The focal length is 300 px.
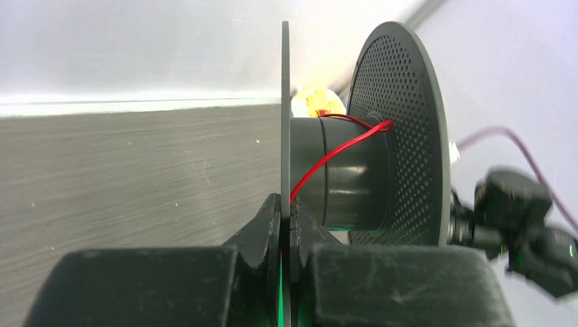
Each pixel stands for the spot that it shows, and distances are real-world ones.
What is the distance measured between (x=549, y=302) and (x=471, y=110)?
0.503 metres

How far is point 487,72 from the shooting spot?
0.719m

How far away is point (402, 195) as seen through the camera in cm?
15.3

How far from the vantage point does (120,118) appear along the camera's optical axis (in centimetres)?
56.4

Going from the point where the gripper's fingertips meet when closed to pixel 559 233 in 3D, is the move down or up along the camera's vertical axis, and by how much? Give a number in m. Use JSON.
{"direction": "down", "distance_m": 0.069}

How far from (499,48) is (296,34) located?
48.6cm

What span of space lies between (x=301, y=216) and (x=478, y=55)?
0.829 metres

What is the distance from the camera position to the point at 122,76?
0.545 meters

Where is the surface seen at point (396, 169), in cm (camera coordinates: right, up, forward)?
(5.9, -0.2, 16.1)

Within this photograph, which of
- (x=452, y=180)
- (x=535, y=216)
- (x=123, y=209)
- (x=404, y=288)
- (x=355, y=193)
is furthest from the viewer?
(x=452, y=180)

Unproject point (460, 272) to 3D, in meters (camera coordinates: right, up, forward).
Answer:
(0.019, -0.012, 0.032)

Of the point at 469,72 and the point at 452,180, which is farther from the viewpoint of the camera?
the point at 452,180

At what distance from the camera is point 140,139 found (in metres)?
0.564

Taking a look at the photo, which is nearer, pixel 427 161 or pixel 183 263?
pixel 183 263

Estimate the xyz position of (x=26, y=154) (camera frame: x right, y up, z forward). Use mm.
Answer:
(-406, 16, 451)

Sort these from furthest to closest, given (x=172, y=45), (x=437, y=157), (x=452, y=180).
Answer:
1. (x=452, y=180)
2. (x=172, y=45)
3. (x=437, y=157)

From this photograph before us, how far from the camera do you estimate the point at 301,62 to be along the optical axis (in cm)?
77.5

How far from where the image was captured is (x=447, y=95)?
79.3 cm

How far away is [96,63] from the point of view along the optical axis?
0.495 meters

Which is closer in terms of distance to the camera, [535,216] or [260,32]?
[535,216]

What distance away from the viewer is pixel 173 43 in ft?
1.747

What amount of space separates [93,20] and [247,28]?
0.867 feet

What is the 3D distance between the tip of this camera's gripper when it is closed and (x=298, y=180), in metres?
0.023

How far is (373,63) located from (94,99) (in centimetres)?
55.8

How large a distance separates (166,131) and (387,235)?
1.787ft

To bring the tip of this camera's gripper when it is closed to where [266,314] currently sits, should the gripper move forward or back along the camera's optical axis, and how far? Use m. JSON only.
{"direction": "back", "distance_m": 0.088}

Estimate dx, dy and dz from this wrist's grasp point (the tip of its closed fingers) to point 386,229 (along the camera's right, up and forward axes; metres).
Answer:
(0.059, -0.019, 0.020)
